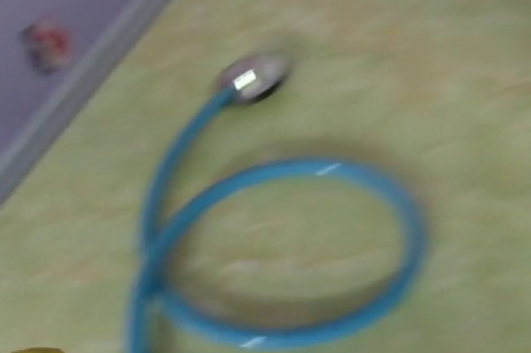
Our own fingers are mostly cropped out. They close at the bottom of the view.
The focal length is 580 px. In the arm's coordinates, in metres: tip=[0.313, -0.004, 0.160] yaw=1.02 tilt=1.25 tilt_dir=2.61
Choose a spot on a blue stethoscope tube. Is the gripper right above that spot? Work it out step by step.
Blue stethoscope tube: at (277, 337)
Where the gripper would land: below the picture
Offset right in the picture ≈ -0.044 m
Offset up in the picture ≈ 0.069 m
Picture right, in the arm's axes = (cos(yaw), sin(yaw)) = (cos(1.02), sin(1.02)) = (0.523, 0.852)
Picture up, in the arm's axes = (-sin(yaw), cos(yaw)) = (-0.852, 0.523)
Move = offset right × picture right + offset up × picture up = -0.044 × (0.523, 0.852) + 0.069 × (-0.852, 0.523) = (-0.082, -0.001) m
Goal = tip + move = (0.313, -0.004) + (-0.082, -0.001) = (0.231, -0.005) m
Distance to move = √((-0.082)² + (-0.001)²) = 0.082 m
Lined up (within 0.02 m)? 0.082 ≥ 0.02, so no
